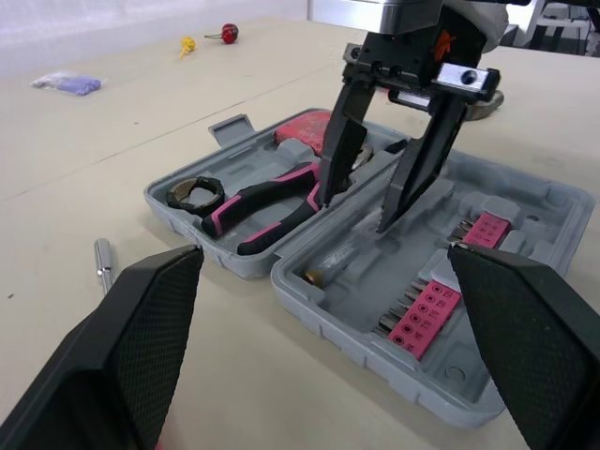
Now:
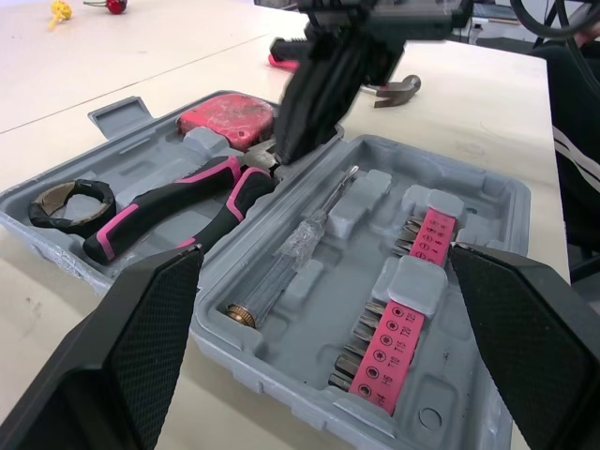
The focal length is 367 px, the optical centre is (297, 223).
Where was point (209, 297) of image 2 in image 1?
[288, 263]
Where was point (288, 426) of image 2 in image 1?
[338, 361]
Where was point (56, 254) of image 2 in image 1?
[185, 226]
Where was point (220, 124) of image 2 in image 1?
[308, 136]
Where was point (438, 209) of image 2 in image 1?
[492, 213]
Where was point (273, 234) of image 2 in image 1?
[342, 223]
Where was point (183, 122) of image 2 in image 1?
[278, 134]
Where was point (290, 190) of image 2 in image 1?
[359, 191]
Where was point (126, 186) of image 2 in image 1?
[232, 182]
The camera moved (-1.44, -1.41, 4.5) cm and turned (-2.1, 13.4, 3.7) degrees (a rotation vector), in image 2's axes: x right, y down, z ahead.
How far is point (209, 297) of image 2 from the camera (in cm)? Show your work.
Match in image 1: (288, 263)
Lens distortion: small
Without the rotation = (288, 263) rotated by (2.1, -13.4, -3.7) degrees = (203, 254)
Shift in y = 254 - 297 = -43 px
Pixels from centre = 254 - 223 = 31 px
Depth = (focal length * move down - pixels from centre * move ahead) / shift = (367 * (-1.41) - 31 * 4.5) / (-43) = (-517.47 - 139.5) / (-43) = -656.97 / (-43) = 15.3 cm
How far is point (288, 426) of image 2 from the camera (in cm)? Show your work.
Match in image 1: (338, 361)
Lens distortion: small
Without the rotation = (338, 361) rotated by (2.1, -13.4, -3.7) degrees = (260, 346)
Shift in y = 346 - 426 = -80 px
Pixels from centre = 346 - 223 = 123 px
Depth = (focal length * move down - pixels from centre * move ahead) / shift = (367 * (-1.41) - 123 * 4.5) / (-80) = (-517.47 - 553.5) / (-80) = -1070.97 / (-80) = 13.4 cm
